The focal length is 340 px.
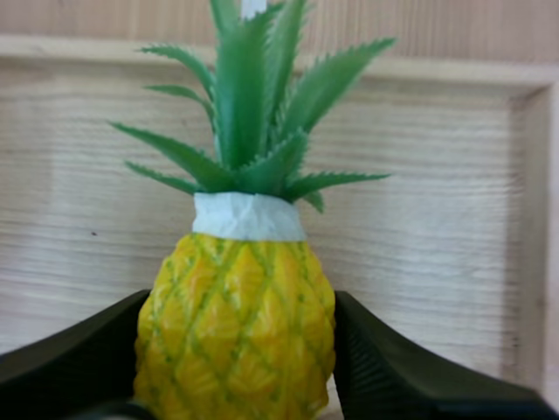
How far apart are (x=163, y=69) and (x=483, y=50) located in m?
0.144

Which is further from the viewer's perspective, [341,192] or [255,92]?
[341,192]

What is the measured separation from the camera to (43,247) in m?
0.148

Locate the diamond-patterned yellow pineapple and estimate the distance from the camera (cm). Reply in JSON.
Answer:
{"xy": [237, 349], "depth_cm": 7.9}

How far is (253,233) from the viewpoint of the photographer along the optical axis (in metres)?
0.090

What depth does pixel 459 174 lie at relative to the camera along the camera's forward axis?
145mm

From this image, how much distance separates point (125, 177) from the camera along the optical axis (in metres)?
0.148

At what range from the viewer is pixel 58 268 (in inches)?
5.82

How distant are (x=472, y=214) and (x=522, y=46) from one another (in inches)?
3.30

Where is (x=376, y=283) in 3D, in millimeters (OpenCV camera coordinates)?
(41, 30, 145)

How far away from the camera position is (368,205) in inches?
5.74

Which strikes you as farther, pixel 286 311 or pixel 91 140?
pixel 91 140

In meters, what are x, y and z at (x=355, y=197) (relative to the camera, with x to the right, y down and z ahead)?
(0.032, -0.007, 0.146)

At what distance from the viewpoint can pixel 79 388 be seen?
77mm

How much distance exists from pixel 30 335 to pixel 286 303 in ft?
0.434

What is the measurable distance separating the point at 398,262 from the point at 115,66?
0.145 metres

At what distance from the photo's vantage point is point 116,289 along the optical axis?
147 millimetres

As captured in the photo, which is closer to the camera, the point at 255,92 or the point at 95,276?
the point at 255,92
